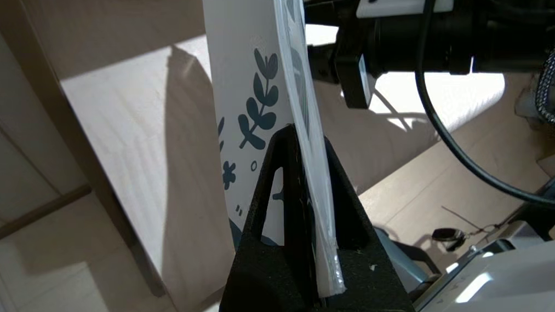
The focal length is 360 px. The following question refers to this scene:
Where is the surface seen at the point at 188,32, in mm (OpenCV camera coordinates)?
(-89, -123, 348)

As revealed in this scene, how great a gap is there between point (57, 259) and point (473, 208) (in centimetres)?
134.6

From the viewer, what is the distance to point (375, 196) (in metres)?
1.217

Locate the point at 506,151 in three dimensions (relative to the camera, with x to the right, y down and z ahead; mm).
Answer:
(906, -18, 1450)

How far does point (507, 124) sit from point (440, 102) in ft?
4.416

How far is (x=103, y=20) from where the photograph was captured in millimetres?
329

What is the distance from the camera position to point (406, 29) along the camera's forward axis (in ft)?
0.779

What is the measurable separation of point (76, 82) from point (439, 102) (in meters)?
0.364

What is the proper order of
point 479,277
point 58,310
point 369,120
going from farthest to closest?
point 58,310 > point 479,277 > point 369,120

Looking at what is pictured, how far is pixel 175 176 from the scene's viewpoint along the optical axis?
0.292m

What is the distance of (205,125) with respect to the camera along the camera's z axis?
1.039 feet

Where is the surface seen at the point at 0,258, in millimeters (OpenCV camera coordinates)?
(-725, 268, 911)

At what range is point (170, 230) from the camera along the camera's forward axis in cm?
27.4

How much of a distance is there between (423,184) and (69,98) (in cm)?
121.9

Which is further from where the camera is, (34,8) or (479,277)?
(479,277)

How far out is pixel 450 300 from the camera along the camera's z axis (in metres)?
0.436

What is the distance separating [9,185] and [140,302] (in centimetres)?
44.2

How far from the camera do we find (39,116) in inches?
24.27

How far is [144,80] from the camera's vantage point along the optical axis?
317 millimetres

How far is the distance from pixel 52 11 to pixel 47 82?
0.097 metres

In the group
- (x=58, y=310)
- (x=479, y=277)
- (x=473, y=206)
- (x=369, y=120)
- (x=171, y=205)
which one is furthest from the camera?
(x=473, y=206)

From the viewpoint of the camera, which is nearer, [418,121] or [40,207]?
[418,121]
